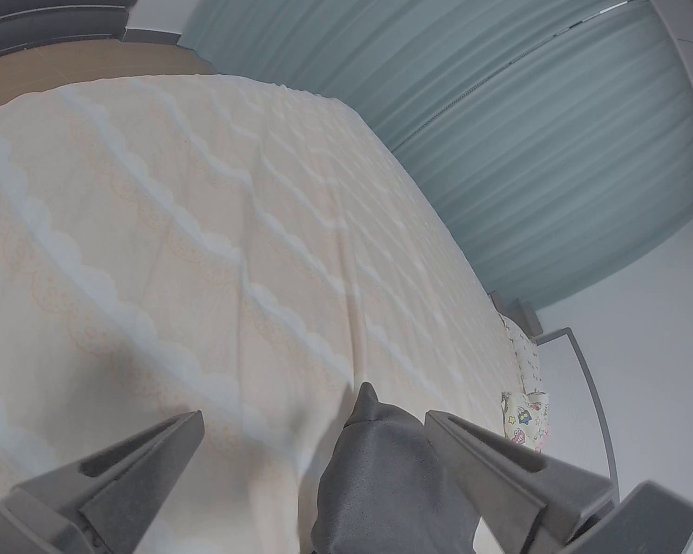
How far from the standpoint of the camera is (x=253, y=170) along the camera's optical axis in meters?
0.214

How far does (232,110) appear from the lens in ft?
0.789

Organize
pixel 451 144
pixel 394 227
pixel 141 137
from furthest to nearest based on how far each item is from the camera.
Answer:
pixel 451 144 > pixel 394 227 > pixel 141 137

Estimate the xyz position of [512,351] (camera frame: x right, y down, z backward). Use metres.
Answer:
(1.004, 0.417, -1.274)

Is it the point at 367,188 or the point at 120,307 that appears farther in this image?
the point at 367,188

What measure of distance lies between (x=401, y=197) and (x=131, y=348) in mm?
700

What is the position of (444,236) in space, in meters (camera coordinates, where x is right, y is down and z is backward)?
(0.420, -0.173, -1.015)

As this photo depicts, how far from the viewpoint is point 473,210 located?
58.26 inches

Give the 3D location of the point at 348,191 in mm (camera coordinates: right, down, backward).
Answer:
(4, -137, -381)

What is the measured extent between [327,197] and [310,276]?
14.2 cm

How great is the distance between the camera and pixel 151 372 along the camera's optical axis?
0.081 meters

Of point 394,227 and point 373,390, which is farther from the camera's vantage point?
point 394,227

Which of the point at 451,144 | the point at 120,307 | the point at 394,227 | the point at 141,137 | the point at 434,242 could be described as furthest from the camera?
the point at 451,144

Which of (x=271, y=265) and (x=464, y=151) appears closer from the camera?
(x=271, y=265)

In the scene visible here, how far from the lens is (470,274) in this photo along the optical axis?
116.4 cm

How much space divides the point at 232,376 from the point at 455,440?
0.107 meters

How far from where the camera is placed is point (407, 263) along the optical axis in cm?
41.8

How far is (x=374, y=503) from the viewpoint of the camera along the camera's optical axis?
111 millimetres

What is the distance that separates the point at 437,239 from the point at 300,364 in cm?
76.0

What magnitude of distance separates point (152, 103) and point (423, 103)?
1444 millimetres

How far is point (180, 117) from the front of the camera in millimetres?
167

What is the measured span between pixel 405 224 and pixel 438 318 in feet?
0.770

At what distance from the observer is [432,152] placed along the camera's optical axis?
4.371 feet
